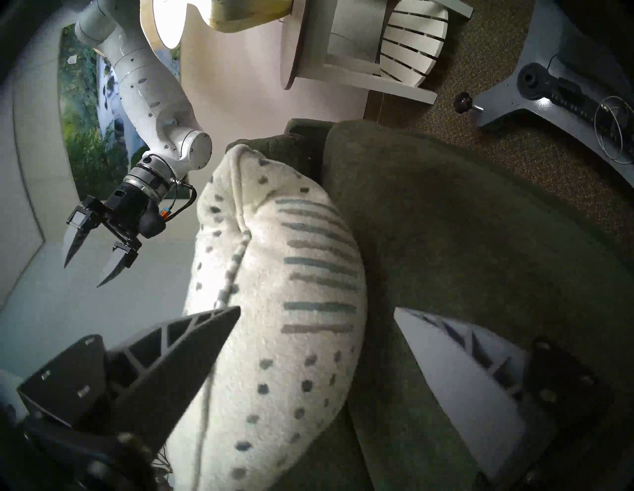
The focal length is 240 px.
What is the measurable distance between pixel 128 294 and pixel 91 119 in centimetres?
107.7

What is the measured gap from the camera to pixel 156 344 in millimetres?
73

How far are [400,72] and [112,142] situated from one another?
165.3 cm

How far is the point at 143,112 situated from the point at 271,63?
1.198 meters

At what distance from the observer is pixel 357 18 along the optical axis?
113.0cm

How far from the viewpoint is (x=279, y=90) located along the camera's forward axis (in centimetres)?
135.0

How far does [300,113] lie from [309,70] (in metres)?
0.743

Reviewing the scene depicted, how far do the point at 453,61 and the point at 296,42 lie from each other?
0.613m

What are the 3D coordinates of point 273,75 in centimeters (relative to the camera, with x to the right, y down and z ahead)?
(-24.6, -99.3, 129.7)

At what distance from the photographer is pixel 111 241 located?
1613 mm

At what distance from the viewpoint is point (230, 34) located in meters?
1.111

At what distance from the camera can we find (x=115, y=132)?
1.224 m

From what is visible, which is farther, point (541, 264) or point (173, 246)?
point (173, 246)

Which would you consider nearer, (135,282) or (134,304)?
(134,304)

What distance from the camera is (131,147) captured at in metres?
1.309

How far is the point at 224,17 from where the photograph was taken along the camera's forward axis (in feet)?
2.253

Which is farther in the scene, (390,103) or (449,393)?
(390,103)

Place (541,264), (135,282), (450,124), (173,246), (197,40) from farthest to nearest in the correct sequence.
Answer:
(173,246), (135,282), (197,40), (450,124), (541,264)

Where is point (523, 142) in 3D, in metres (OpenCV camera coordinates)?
(0.595, -0.298, 0.586)

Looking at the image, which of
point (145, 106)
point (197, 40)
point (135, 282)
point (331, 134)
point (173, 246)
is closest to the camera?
point (145, 106)

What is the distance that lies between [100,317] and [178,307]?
1.429 ft

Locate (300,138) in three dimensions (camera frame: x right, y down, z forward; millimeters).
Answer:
(-38, -267, 583)

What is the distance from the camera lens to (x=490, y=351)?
0.223 feet
